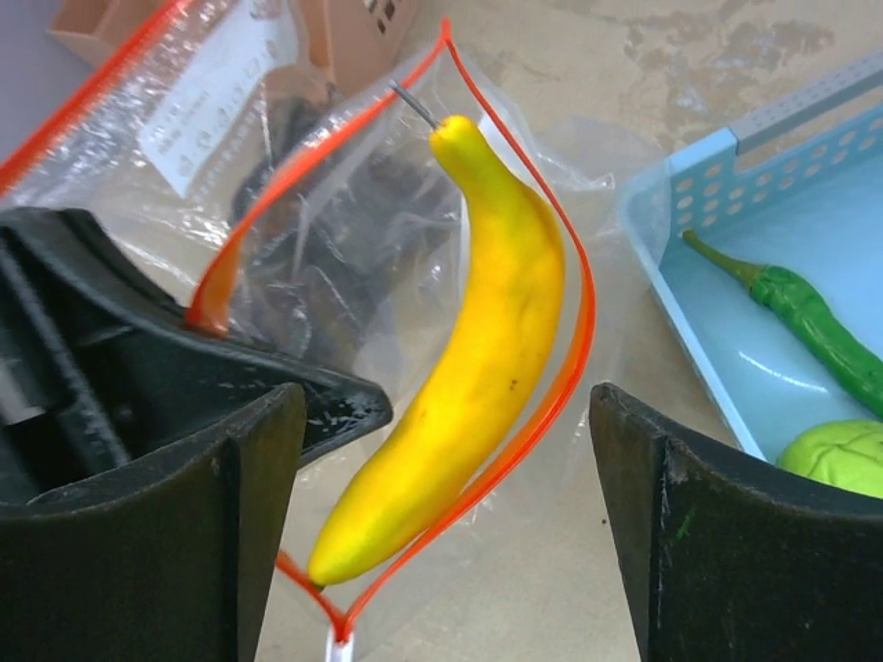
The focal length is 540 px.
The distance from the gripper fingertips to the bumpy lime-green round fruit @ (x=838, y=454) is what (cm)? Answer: 18.4
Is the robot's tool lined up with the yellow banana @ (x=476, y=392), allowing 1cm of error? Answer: No
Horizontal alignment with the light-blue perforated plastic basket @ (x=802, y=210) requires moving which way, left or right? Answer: right
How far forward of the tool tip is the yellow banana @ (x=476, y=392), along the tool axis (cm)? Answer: 1.8
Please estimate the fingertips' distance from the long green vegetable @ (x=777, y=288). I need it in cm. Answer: 23.0
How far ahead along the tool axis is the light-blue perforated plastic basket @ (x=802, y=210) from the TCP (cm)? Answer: 17.2
